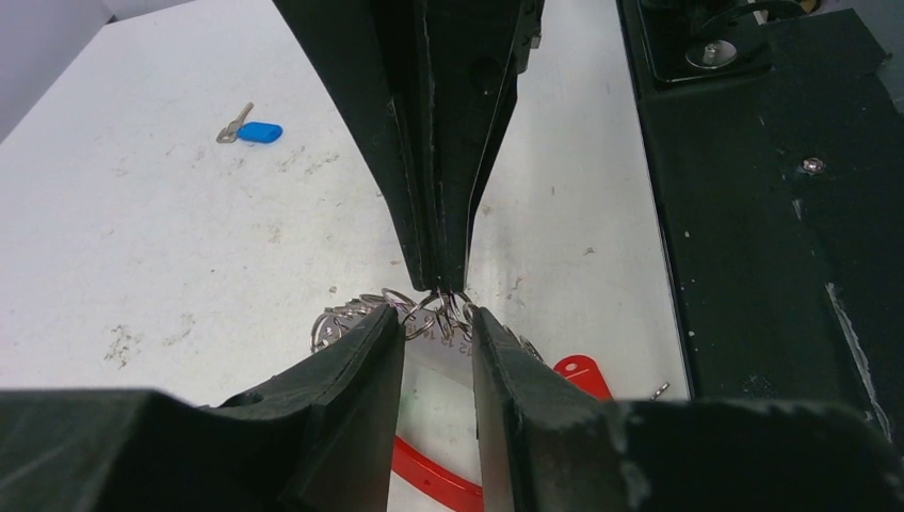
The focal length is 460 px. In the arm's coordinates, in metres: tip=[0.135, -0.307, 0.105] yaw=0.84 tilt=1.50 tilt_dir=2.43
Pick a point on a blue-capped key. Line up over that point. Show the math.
Blue-capped key: at (255, 132)
Going straight down, the gripper lands at: (489, 406)
Offset right in the image ≈ -0.199 m
Offset up in the image ≈ 0.252 m
Image right, in the arm's axes = (cos(yaw), sin(yaw)) = (cos(0.84), sin(0.84)) = (0.667, 0.745)
Image up, in the arm's axes = (-sin(yaw), cos(yaw)) = (-0.745, 0.667)
Move = offset right × image right + offset up × image up = -0.199 × (0.667, 0.745) + 0.252 × (-0.745, 0.667) = (-0.320, 0.020) m
New position = tip + move = (0.135, -0.307) + (-0.320, 0.020) = (-0.185, -0.287) m
Distance to move = √((-0.320)² + 0.020²) = 0.321 m
Already lined up (within 0.02 m)? 0.321 ≥ 0.02, so no
